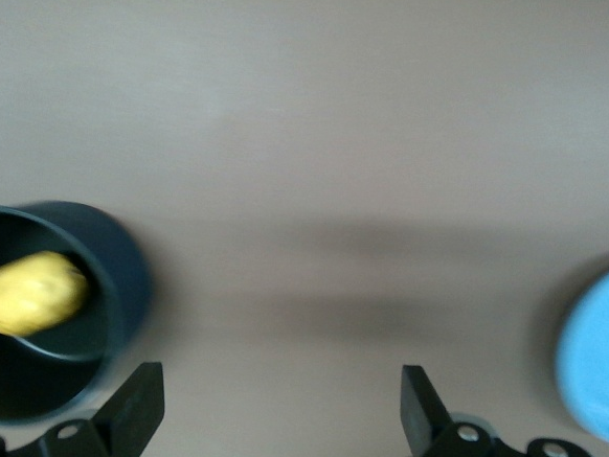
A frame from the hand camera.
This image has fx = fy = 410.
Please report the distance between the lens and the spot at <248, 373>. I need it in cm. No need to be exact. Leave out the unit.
40
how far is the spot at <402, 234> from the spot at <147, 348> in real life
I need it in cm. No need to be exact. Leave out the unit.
27
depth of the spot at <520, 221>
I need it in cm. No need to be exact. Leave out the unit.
37
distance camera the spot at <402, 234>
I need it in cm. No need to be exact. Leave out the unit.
37
